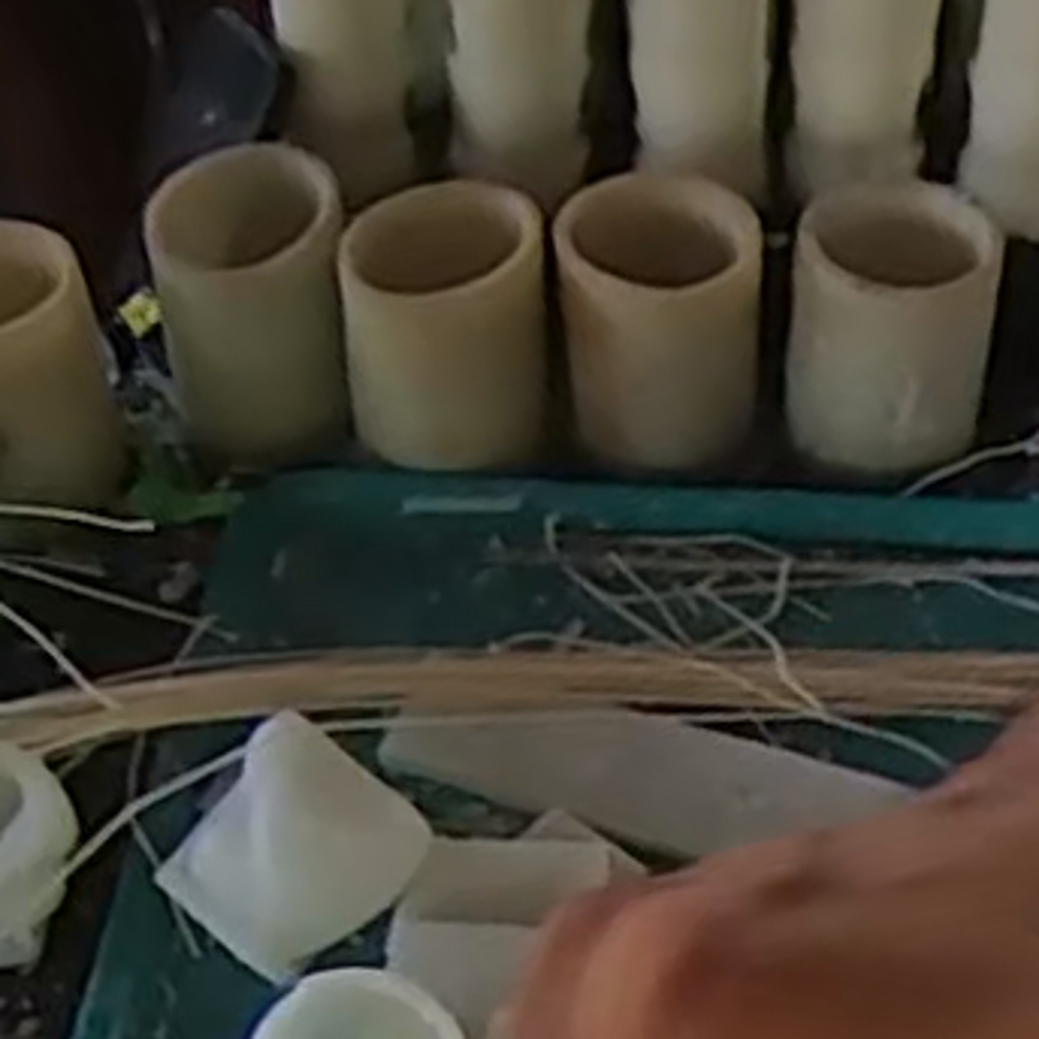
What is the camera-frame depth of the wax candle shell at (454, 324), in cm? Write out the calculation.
Edges: (441, 181), (441, 472)
Real span across the view ≈ 12.9 cm
Span in pixels = 472 - 181 = 291 px
Focal length ≈ 1850 px
Depth = focal length * real span / span in pixels = 1850 * 12.9 / 291 = 82.0 cm
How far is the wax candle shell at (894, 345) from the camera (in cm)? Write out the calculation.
Edges: (894, 182), (894, 476)
Real span across the view ≈ 13.1 cm
Span in pixels = 476 - 182 = 294 px
Depth = focal length * real span / span in pixels = 1850 * 13.1 / 294 = 82.4 cm
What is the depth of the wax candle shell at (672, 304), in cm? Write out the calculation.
Edges: (658, 173), (658, 470)
Real span across the view ≈ 13.2 cm
Span in pixels = 470 - 173 = 297 px
Depth = focal length * real span / span in pixels = 1850 * 13.2 / 297 = 82.2 cm
